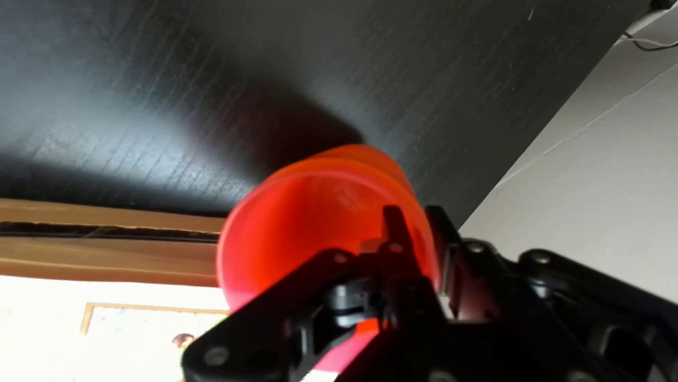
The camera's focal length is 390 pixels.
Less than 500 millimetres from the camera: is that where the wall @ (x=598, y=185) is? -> No.
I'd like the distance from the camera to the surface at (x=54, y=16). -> 152 millimetres.
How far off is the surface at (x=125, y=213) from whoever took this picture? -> 190 millimetres.
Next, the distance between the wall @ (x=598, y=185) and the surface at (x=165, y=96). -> 825 millimetres.
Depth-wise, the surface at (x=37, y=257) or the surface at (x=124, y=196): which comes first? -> The surface at (x=37, y=257).
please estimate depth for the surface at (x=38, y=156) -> 171 millimetres.
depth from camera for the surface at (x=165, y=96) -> 181 millimetres.
